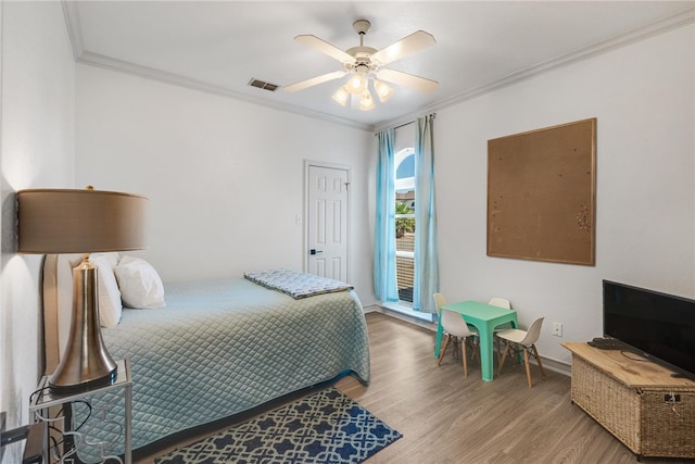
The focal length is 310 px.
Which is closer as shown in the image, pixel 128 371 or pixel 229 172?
pixel 128 371

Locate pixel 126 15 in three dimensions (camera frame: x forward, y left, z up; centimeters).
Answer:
(221, 155, 151)

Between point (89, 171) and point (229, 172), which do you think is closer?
point (89, 171)

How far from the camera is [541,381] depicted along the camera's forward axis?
105 inches

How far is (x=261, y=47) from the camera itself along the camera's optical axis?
258 cm

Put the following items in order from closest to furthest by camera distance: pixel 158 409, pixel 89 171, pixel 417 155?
pixel 158 409 < pixel 89 171 < pixel 417 155

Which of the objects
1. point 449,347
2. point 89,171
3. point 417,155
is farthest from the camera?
point 417,155

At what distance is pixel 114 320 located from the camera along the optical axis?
1805 mm

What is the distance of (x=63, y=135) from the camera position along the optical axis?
7.13 ft

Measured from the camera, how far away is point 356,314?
2695 mm

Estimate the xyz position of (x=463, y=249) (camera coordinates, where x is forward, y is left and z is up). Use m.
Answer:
(3.57, -1.31, -0.20)

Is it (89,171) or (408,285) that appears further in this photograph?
(408,285)

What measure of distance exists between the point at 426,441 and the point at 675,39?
3.22 metres

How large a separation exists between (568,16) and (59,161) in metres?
3.57

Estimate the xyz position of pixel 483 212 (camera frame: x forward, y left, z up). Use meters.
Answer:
(3.38, -1.46, 0.21)

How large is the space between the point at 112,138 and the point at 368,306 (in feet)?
11.9

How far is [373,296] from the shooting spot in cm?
474

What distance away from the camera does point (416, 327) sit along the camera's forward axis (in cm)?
404

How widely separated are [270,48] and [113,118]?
161cm

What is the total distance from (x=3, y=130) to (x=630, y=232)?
363 cm

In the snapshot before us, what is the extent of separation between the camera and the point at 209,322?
205 centimetres

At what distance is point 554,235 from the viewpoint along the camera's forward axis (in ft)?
9.22

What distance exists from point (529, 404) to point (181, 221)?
136 inches
